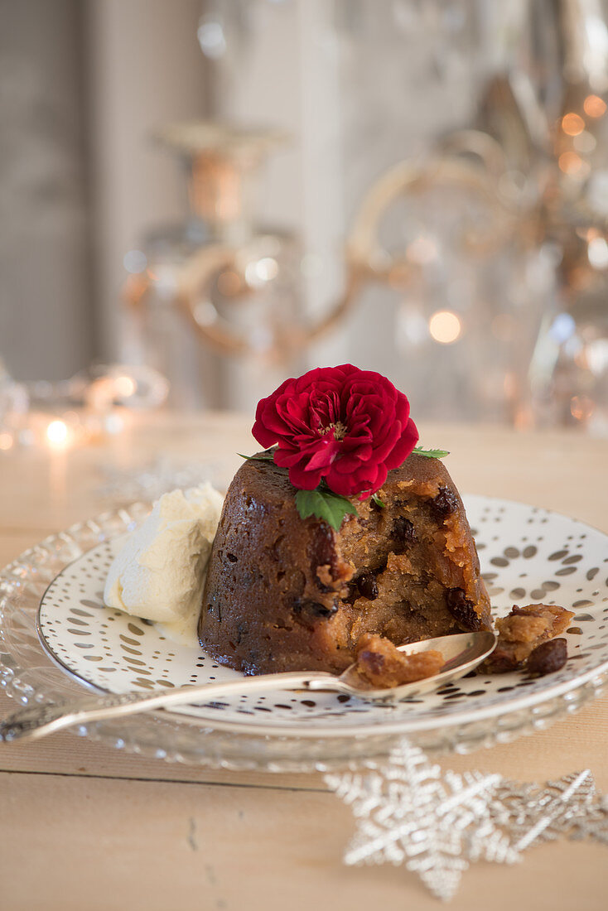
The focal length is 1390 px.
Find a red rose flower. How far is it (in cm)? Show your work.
Pixel: (336, 429)
Opposite edges: (256, 421), (417, 436)
Apparent size = sqrt((417 - 256)^2 + (436 - 421)^2) = 162 px
Physical size: about 4.9 cm
Depth = focal length * physical size / apparent size = 1390 * 4.9 / 162 = 42.0 cm
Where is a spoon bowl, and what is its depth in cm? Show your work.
Pixel: (451, 668)
Opposite edges: (311, 689), (495, 641)
Apparent size = sqrt((495 - 311)^2 + (689 - 641)^2) = 190 px
Physical size: about 5.5 cm
Depth = focal length * physical size / apparent size = 1390 * 5.5 / 190 = 40.2 cm
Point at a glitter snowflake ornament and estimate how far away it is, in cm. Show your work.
Pixel: (424, 818)
Opposite edges: (325, 780), (518, 856)
Apparent size = sqrt((518 - 325)^2 + (856 - 780)^2) = 207 px
Physical size: about 5.2 cm
Depth = focal length * physical size / apparent size = 1390 * 5.2 / 207 = 34.9 cm
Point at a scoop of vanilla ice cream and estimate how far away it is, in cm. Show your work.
Pixel: (168, 559)
Opposite edges: (141, 616), (206, 483)
Apparent size = sqrt((206 - 141)^2 + (616 - 483)^2) = 148 px
Physical size: about 4.9 cm
Depth = focal length * physical size / apparent size = 1390 * 4.9 / 148 = 46.0 cm
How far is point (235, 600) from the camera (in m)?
0.442
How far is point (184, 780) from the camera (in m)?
0.375
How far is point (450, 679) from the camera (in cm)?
39.5
